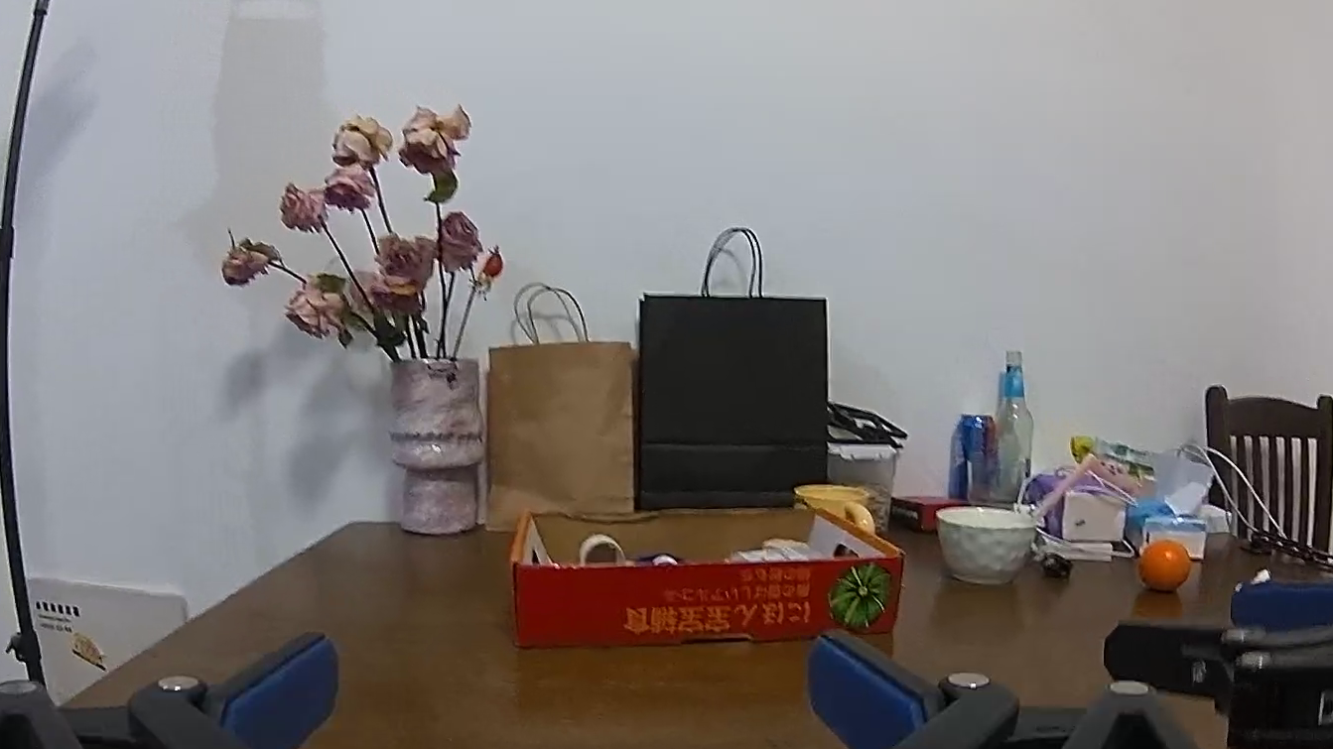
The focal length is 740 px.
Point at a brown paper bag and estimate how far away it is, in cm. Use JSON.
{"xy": [562, 435], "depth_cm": 102.8}
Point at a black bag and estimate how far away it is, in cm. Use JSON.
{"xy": [733, 400], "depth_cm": 96.5}
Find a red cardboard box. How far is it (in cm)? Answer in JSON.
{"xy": [709, 603], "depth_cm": 57.6}
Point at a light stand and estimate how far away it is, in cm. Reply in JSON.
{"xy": [2, 290], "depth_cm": 77.0}
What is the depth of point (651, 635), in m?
0.579
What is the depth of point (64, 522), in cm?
116.4
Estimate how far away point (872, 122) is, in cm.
101.7
